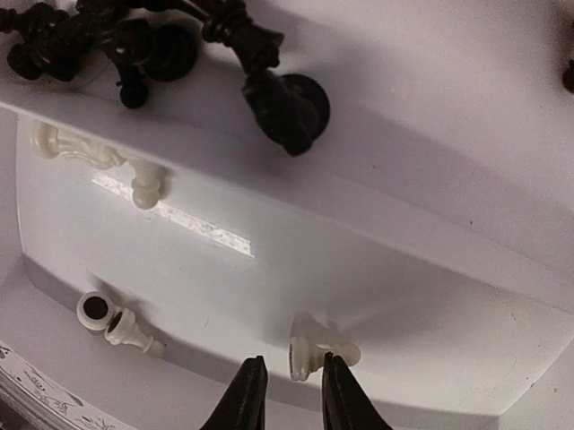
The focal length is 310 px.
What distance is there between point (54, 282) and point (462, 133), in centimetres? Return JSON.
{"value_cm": 17}

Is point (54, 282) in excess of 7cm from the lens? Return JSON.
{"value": true}

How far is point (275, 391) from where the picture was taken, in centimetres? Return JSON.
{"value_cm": 11}

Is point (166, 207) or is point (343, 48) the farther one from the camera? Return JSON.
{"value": "point (166, 207)"}

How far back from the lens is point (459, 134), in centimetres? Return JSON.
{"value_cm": 7}

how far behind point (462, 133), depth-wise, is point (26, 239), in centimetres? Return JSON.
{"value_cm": 3}

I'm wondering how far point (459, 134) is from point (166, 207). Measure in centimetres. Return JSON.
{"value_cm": 8}

